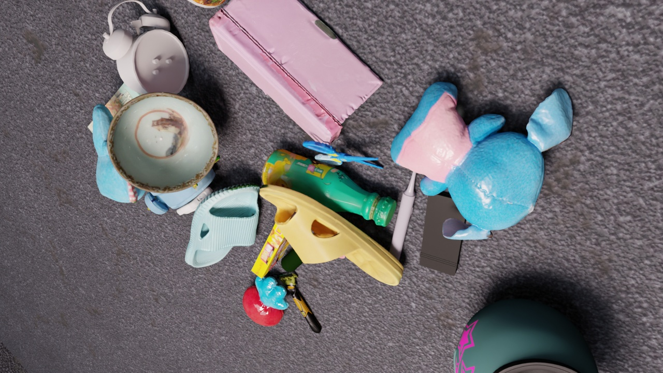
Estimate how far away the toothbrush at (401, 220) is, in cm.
71.2
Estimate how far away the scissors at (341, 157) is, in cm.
69.9
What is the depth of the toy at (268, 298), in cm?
94.8
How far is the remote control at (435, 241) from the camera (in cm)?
70.0
